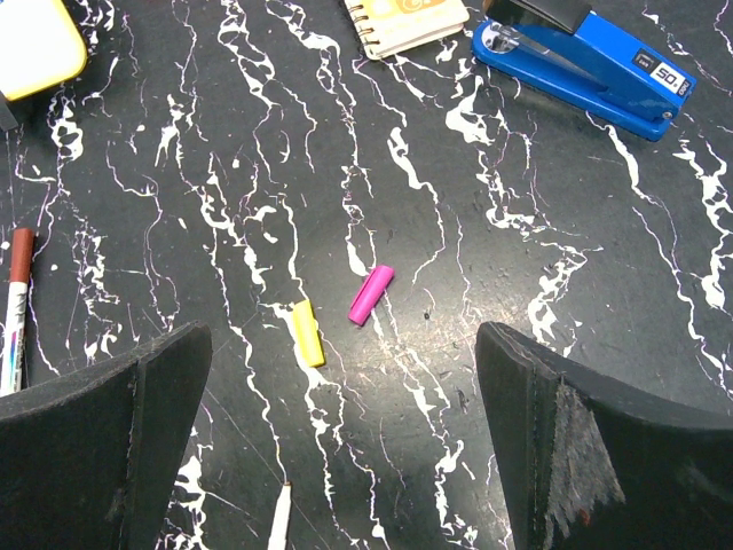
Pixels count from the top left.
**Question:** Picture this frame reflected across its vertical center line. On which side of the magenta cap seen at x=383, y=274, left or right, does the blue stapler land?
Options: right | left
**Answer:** left

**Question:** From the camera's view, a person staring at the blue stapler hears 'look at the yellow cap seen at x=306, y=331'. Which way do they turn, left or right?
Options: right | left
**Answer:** left

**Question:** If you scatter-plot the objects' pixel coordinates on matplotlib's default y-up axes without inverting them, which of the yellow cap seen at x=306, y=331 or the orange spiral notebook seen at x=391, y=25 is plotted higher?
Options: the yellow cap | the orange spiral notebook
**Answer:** the yellow cap

